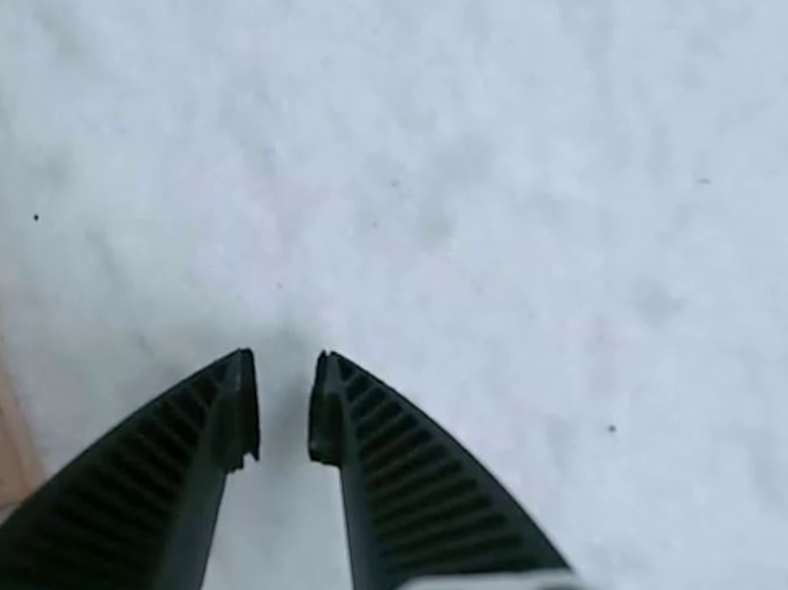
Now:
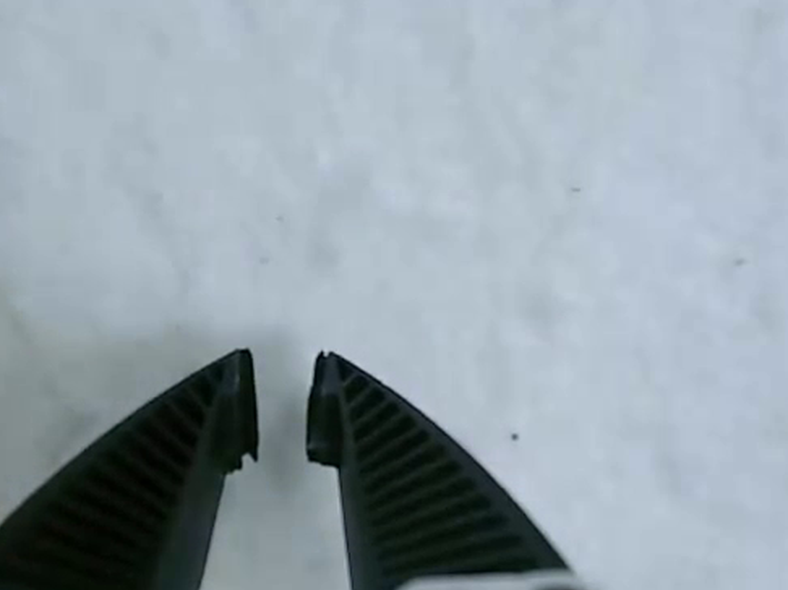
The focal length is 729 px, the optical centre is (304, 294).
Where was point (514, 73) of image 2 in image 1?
[647, 54]
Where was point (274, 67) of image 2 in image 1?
[397, 24]
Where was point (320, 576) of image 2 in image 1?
hidden
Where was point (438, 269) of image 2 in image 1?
[547, 251]
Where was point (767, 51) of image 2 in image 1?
out of view
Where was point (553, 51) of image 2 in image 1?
[690, 34]
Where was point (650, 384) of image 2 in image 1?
[755, 390]
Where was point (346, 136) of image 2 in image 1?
[464, 104]
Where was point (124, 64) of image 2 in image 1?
[242, 6]
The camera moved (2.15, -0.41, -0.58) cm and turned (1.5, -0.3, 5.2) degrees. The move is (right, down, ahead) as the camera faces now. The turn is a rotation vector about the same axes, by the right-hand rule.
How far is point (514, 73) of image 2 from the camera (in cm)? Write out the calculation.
Same point in image 1: (647, 54)
Lens distortion: small
Corrected for the turn = (647, 54) rotated by (-1.5, 0.3, -5.2) degrees = (626, 44)
Parallax in x = 626 - 514 = 112 px
Pixels from centre = 626 - 304 = 322 px
Depth = (focal length * move right - pixels from centre * move ahead) / parallax = (729 * 2.15 - 322 * (-0.58)) / 112 = (1567.35 - (-186.76)) / 112 = 1754.11 / 112 = 15.7 cm
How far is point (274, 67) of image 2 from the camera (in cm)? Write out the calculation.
Same point in image 1: (397, 24)
Lens distortion: small
Corrected for the turn = (397, 24) rotated by (-1.5, 0.3, -5.2) degrees = (376, 38)
Parallax in x = 376 - 274 = 102 px
Pixels from centre = 376 - 304 = 72 px
Depth = (focal length * move right - pixels from centre * move ahead) / parallax = (729 * 2.15 - 72 * (-0.58)) / 102 = (1567.35 - (-41.76)) / 102 = 1609.11 / 102 = 15.8 cm
